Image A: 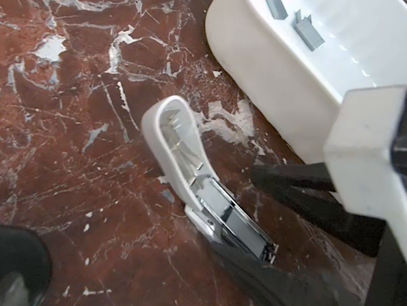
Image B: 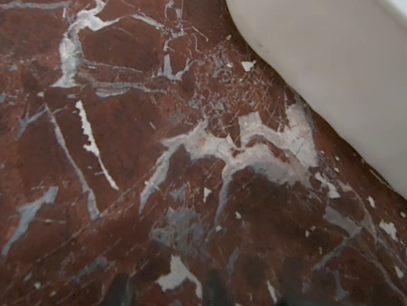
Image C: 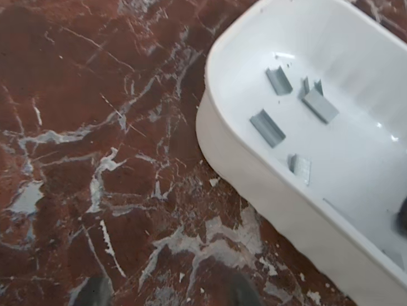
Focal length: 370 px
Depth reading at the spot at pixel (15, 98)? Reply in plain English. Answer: From the look of it, the spot at pixel (15, 98) is 23.8 centimeters from the camera.
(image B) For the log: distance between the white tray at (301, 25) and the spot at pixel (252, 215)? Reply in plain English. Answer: The segment joining the white tray at (301, 25) and the spot at pixel (252, 215) has a length of 6.8 centimeters.
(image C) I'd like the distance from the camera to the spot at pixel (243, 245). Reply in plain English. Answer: Along the camera's viewing axis, the spot at pixel (243, 245) is 25.4 centimeters out.
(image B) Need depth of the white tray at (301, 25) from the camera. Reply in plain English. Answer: The distance from the camera to the white tray at (301, 25) comes out to 13.9 centimeters.
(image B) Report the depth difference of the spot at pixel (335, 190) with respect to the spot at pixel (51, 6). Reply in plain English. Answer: The additional distance from the camera to the spot at pixel (335, 190), beyond the spot at pixel (51, 6), is 3.4 centimeters.
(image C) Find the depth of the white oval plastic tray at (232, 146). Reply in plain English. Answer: The range from the camera to the white oval plastic tray at (232, 146) is 22.3 centimeters.
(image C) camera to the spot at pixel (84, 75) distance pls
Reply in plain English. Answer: From the look of it, the spot at pixel (84, 75) is 26.3 centimeters from the camera.
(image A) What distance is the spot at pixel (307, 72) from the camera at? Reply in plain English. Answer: The estimated depth of the spot at pixel (307, 72) from the camera is 22.2 centimeters.
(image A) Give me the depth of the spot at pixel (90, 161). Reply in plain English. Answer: The distance from the camera to the spot at pixel (90, 161) comes out to 20.5 centimeters.
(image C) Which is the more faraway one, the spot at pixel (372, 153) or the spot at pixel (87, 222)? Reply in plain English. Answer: Of the spot at pixel (372, 153) and the spot at pixel (87, 222), the more remote from the camera is the spot at pixel (372, 153).
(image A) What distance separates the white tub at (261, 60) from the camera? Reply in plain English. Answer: In camera coordinates, the white tub at (261, 60) has a depth of 24.3 centimeters.
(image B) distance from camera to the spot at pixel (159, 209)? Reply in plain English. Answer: The distance between the lens and the spot at pixel (159, 209) is 13.1 centimeters.
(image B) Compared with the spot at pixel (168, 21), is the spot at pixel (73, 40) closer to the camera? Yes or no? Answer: Yes.
